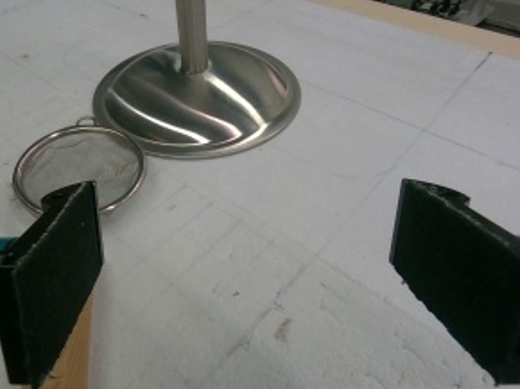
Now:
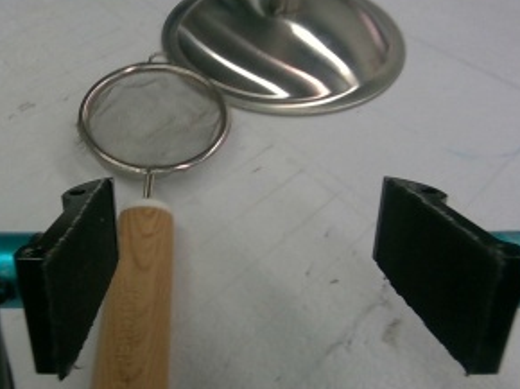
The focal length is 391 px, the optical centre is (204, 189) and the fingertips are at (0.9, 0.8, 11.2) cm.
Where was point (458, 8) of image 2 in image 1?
[345, 55]
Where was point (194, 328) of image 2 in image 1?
[115, 347]
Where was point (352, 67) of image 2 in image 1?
[260, 110]
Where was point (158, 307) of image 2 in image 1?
[79, 330]
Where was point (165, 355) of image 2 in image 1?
[85, 371]
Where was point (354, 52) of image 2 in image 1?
[261, 98]
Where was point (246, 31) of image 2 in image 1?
[168, 89]
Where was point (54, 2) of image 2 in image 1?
out of view
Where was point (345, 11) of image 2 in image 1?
[252, 64]
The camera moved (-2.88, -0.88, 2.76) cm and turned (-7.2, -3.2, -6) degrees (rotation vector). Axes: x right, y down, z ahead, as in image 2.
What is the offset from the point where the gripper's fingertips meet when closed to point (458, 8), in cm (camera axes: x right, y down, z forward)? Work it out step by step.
Match in image 1: (345, 55)
Lens distortion: small
Without the rotation = (345, 55) rotated by (7.2, 3.2, 6) degrees = (395, 12)
Parallax in x = 395 - 458 = -63 px
Pixels from centre = 395 - 204 = 191 px
Depth = (focal length * move right - pixels from centre * move ahead) / parallax = (391 * (-2.88) - 191 * 2.76) / (-63) = (-1126.08 - 527.16) / (-63) = -1653.24 / (-63) = 26.2 cm
Right of the camera ≈ 17.2 cm
Down from the camera ≈ -12.4 cm
From the fingertips = (right, down, depth) - fingertips = (17.2, -12.4, 26.2) - (0.9, 0.8, 11.2) = (16.3, -13.2, 15.0) cm
Between the fingers? no
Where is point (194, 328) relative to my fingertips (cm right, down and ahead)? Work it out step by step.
Match in image 1: (115, 347)
Lens distortion: small
Without the rotation = (115, 347) rotated by (7.2, 3.2, 6) degrees = (128, 283)
Parallax in x = 128 - 194 = -66 px
Pixels from centre = 128 - 204 = -76 px
Depth = (focal length * move right - pixels from centre * move ahead) / parallax = (391 * (-2.88) - (-76) * 2.76) / (-66) = (-1126.08 - (-209.76)) / (-66) = -916.32 / (-66) = 13.9 cm
Right of the camera = (x - centre x) * depth / focal length = (194 - 204) * 13.9 / 391 = -0.4 cm
Down from the camera = (y - centre y) * depth / focal length = (328 - 189) * 13.9 / 391 = 4.9 cm
From the fingertips = (right, down, depth) - fingertips = (-0.4, 4.9, 13.9) - (0.9, 0.8, 11.2) = (-1.3, 4.1, 2.7) cm
Between the fingers? no
